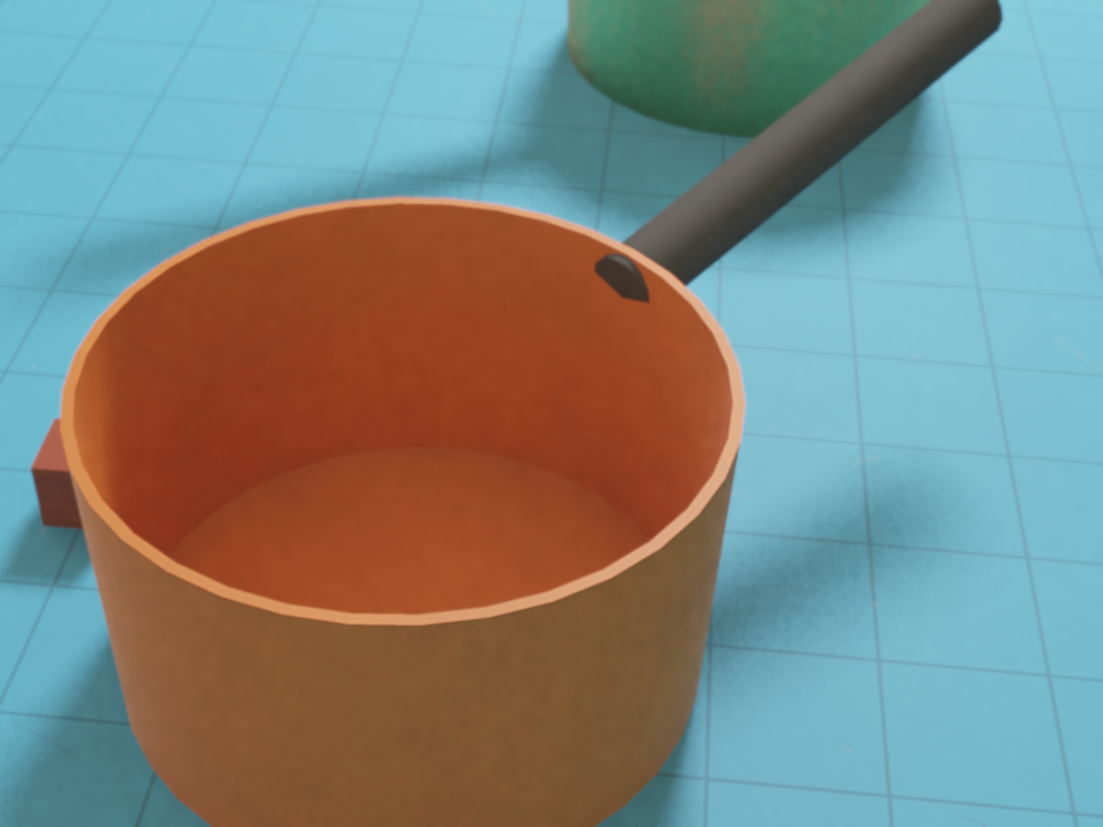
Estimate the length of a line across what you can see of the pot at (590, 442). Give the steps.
True size: about 15.5 cm
Edge pixels: (514, 207), (684, 728)
Apparent size = sqrt((684 - 514)^2 + (728 - 207)^2) = 548 px
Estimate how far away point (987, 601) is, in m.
0.500
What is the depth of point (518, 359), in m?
0.512
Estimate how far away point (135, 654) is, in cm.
40.6
